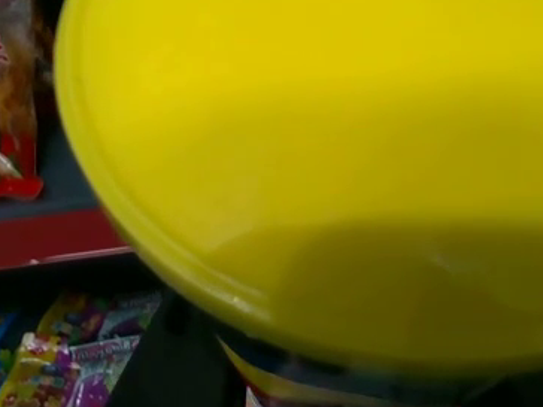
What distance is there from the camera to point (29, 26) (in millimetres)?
499

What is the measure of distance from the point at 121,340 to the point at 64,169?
396mm

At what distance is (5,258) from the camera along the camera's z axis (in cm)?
41.6

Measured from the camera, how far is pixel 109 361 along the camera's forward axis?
28.98 inches

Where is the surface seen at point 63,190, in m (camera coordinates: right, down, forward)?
(-0.175, -0.011, 0.424)

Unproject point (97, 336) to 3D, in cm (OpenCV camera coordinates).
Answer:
(-27.6, 21.3, 79.5)

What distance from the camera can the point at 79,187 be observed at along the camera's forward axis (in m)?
0.425

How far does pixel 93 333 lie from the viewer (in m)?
0.803

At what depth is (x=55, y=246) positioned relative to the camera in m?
0.408

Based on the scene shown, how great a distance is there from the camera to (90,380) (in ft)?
2.379

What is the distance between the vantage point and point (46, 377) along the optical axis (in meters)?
0.753

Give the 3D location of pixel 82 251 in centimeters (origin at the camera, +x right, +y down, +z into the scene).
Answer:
(-15.2, 3.9, 40.5)

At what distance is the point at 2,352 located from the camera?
2.673 feet
